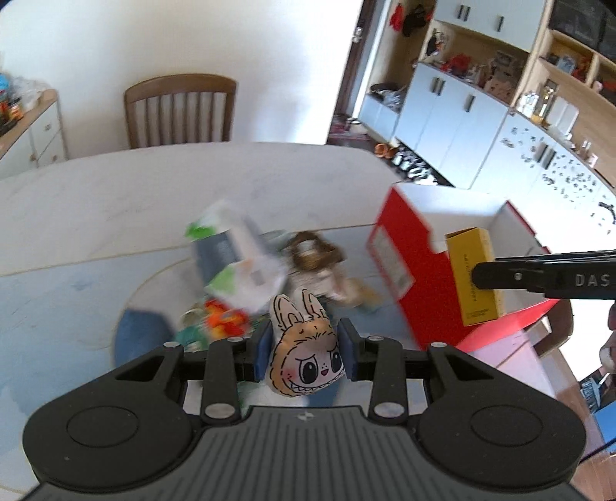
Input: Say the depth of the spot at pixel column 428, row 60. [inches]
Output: Somewhere near 86.6 in.
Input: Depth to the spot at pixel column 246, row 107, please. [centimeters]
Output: Estimated at 111.1 cm.
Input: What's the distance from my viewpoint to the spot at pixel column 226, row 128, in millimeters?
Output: It's about 1097 mm away.
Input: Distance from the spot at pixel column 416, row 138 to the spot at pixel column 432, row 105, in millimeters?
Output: I'd say 398 mm.
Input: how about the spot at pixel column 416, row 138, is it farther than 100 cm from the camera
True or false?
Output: true
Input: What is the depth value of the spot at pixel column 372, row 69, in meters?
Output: Around 2.497 m.
